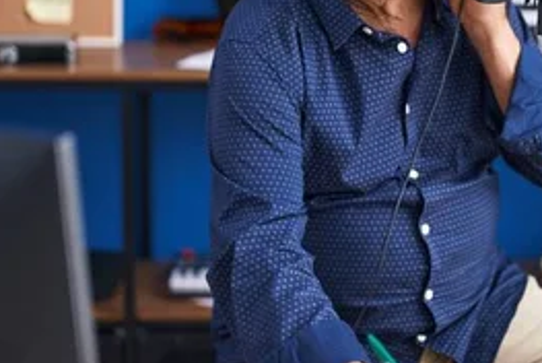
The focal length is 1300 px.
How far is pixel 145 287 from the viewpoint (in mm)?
2781

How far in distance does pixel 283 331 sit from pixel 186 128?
158 cm

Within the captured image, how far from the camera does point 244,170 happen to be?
161cm

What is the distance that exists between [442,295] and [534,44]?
0.39 metres

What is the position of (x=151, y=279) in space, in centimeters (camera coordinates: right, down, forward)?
(-25, 21, 283)

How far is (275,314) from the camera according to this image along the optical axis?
56.7 inches

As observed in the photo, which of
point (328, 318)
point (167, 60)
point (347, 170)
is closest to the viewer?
point (328, 318)

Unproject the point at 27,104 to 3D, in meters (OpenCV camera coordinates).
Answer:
(-0.55, -0.18, 2.99)

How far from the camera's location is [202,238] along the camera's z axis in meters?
3.01

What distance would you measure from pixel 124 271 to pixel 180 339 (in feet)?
0.60

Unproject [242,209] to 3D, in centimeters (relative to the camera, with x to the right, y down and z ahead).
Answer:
(-3, 3, 159)

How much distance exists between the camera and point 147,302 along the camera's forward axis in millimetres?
2699

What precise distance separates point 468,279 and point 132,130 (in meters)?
1.19

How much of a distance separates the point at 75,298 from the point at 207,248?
216 cm

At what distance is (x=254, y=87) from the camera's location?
5.45 feet

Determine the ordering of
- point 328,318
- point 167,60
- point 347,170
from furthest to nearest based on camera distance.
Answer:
1. point 167,60
2. point 347,170
3. point 328,318

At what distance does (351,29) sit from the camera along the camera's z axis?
5.71 feet

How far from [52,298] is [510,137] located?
39.7 inches

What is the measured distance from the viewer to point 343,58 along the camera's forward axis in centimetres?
176

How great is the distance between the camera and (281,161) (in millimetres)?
1616

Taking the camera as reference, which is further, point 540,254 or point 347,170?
point 540,254

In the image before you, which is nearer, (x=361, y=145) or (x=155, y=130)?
(x=361, y=145)

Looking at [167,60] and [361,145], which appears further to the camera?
[167,60]
